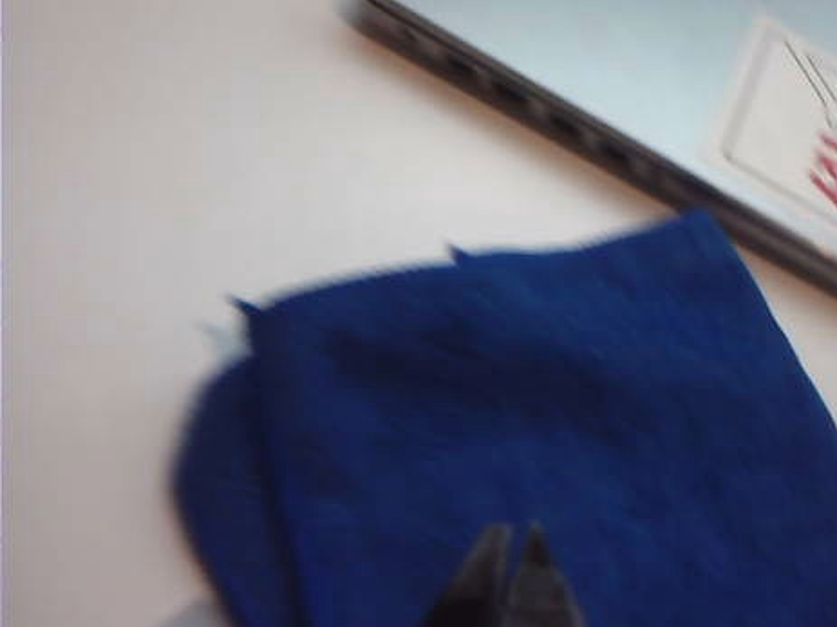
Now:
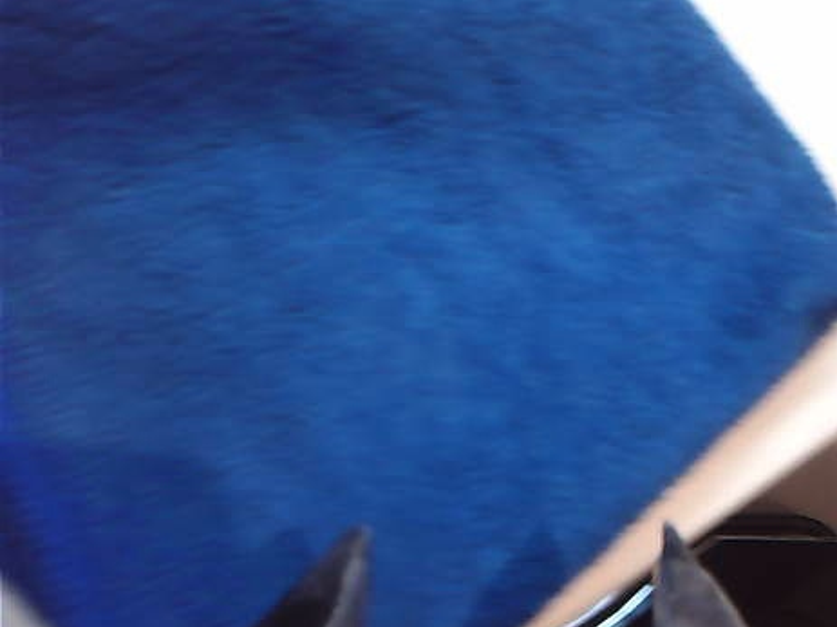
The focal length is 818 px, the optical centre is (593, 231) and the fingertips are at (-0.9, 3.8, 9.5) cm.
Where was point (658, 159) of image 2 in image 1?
[782, 504]
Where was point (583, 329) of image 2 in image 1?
[709, 619]
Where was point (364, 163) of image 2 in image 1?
[594, 467]
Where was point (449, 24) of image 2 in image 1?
[668, 385]
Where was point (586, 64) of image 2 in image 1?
[746, 427]
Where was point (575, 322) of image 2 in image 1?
[705, 613]
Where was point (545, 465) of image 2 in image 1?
out of view
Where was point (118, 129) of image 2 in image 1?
[458, 414]
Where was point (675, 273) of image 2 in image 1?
[780, 592]
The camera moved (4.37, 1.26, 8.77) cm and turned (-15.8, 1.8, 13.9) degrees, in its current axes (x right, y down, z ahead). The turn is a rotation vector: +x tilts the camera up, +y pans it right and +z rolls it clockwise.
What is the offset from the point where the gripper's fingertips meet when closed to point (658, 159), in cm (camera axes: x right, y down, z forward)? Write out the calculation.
Match in image 1: (782, 504)
Lens distortion: small
Corrected for the turn = (782, 504) rotated by (15.8, -1.8, -13.9) degrees = (778, 223)
Disparity in x = 778 - 658 = 120 px
Pixels from centre = 778 - 593 = 185 px
Depth = (focal length * move right - pixels from centre * move ahead) / disparity = (818 * 4.37 - 185 * 8.77) / 120 = (3574.66 - 1622.45) / 120 = 1952.21 / 120 = 16.3 cm
Right of the camera = (x - centre x) * depth / focal length = (658 - 593) * 16.3 / 818 = 1.3 cm
Down from the camera = (y - centre y) * depth / focal length = (159 - 231) * 16.3 / 818 = -1.4 cm
Offset = (right, down, depth) - fingertips = (1.3, -1.4, 16.3) - (-0.9, 3.8, 9.5) = (2.2, -5.2, 6.8) cm
Would closing now pinch that exact spot? no
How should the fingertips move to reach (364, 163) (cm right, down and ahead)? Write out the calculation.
Match in image 1: (594, 467)
Lens distortion: small
Corrected for the turn = (594, 467) rotated by (15.8, -1.8, -13.9) degrees = (597, 234)
Disparity in x = 597 - 364 = 233 px
Pixels from centre = 597 - 593 = 4 px
Depth = (focal length * move right - pixels from centre * move ahead) / disparity = (818 * 4.37 - 4 * 8.77) / 233 = (3574.66 - 35.08) / 233 = 3539.58 / 233 = 15.2 cm
Right of the camera = (x - centre x) * depth / focal length = (364 - 593) * 15.2 / 818 = -4.3 cm
Down from the camera = (y - centre y) * depth / focal length = (163 - 231) * 15.2 / 818 = -1.3 cm
Offset = (right, down, depth) - fingertips = (-4.3, -1.3, 15.2) - (-0.9, 3.8, 9.5) = (-3.4, -5.1, 5.7) cm
Would closing now pinch that exact spot? no
